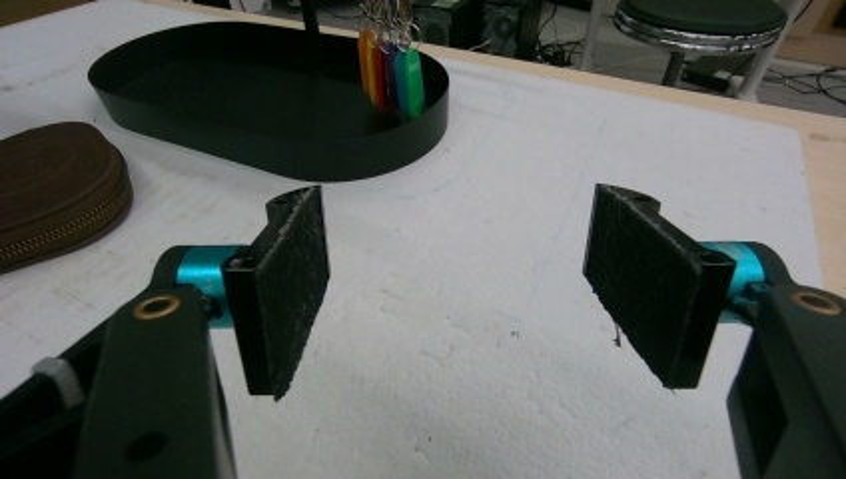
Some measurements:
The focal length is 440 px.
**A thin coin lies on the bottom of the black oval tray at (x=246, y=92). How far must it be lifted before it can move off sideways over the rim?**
About 27 mm.

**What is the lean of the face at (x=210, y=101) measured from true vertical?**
About 89 degrees.

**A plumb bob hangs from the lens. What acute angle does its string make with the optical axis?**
About 46 degrees.

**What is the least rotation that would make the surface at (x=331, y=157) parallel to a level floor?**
About 89 degrees.

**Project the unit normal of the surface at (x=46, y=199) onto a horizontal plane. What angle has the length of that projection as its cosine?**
About 88 degrees.

